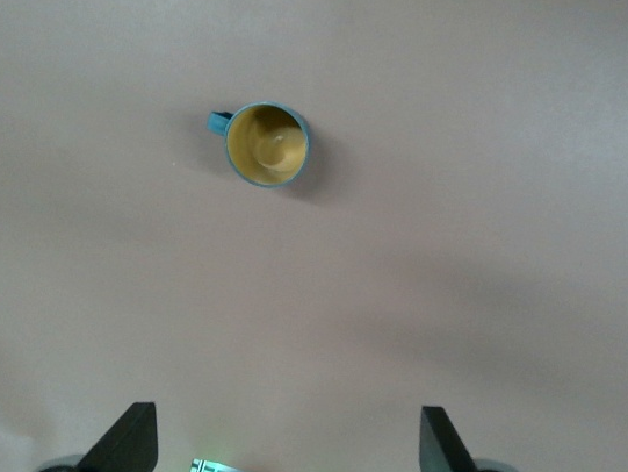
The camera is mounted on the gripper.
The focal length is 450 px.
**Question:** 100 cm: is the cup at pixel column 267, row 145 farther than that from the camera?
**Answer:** No

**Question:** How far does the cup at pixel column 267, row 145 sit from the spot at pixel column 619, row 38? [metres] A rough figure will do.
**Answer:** 0.40 m

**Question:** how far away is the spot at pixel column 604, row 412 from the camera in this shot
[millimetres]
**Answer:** 589 mm

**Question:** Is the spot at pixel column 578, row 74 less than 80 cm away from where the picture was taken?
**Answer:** Yes

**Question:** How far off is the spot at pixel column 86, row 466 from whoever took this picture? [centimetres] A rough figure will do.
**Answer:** 11 cm

